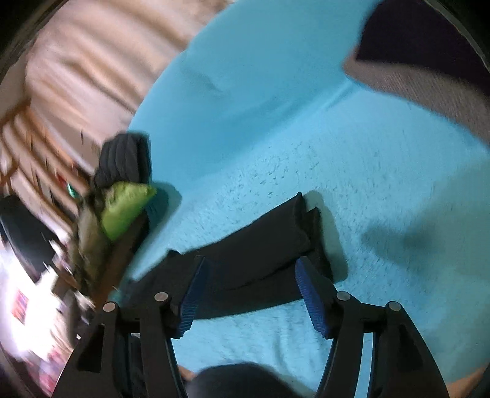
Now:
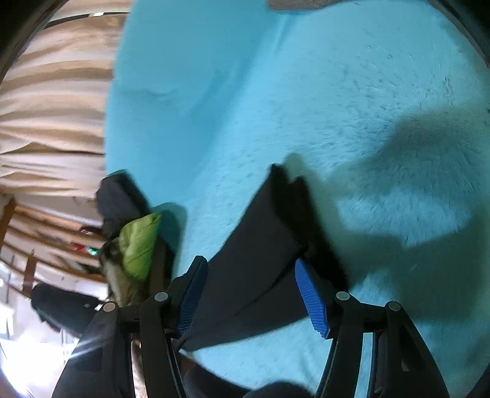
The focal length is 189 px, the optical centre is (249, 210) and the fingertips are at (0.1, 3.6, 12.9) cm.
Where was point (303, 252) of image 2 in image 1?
[307, 253]
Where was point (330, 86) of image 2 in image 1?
[361, 158]
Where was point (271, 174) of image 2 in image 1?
[295, 198]
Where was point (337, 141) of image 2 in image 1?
[352, 195]
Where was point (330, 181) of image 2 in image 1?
[339, 217]
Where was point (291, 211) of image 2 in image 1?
[304, 226]
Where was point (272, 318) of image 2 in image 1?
[258, 301]
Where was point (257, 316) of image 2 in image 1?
[243, 296]
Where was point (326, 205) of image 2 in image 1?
[331, 231]
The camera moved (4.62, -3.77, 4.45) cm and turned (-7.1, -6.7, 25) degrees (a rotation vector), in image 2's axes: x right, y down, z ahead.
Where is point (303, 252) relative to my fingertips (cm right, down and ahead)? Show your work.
Same point in image 1: (307, 253)
Lens distortion: small
Corrected for the turn = (307, 253) rotated by (7.1, 6.7, -25) degrees = (339, 197)
Shift in y = 197 - 252 = -55 px
Pixels from centre = 197 - 210 = -13 px
Depth = (focal length * move down - pixels from centre * move ahead) / shift = (189 * (-3.77) - (-13) * 4.45) / (-55) = (-712.53 - (-57.85)) / (-55) = -654.68 / (-55) = 11.9 cm
Right of the camera ~ 3.6 cm
Down from the camera ~ 2.8 cm
Offset = (right, down, depth) - fingertips = (3.6, 2.8, 11.9) - (0.1, 3.6, 12.9) = (3.5, -0.8, -1.0) cm
Between the fingers? maybe
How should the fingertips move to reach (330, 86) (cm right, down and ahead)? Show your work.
Same point in image 1: (361, 158)
Lens distortion: noticeable, but triangulation still works here
Corrected for the turn = (361, 158) rotated by (7.1, 6.7, -25) degrees = (357, 73)
Shift in x = 357 - 330 = 27 px
Pixels from centre = 357 - 249 = 108 px
Depth = (focal length * move right - pixels from centre * move ahead) / shift = (189 * 4.62 - 108 * 4.45) / 27 = (873.18 - 480.6) / 27 = 392.58 / 27 = 14.5 cm
Right of the camera ~ 8.1 cm
Down from the camera ~ -12.3 cm
Offset = (right, down, depth) - fingertips = (8.1, -12.3, 14.5) - (0.1, 3.6, 12.9) = (8.0, -15.9, 1.6) cm
Between the fingers? no
